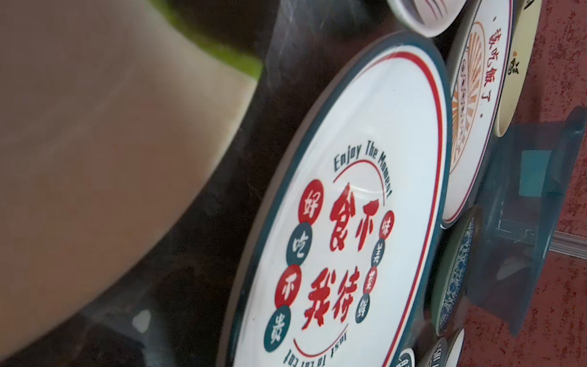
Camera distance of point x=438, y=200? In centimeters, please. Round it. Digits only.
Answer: 24
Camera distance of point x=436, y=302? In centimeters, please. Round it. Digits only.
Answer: 39
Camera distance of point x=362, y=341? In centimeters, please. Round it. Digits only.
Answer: 21
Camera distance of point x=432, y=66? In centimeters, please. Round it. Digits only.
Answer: 16
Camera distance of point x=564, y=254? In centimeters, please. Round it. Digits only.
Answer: 88
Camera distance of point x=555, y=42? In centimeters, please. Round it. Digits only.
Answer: 59
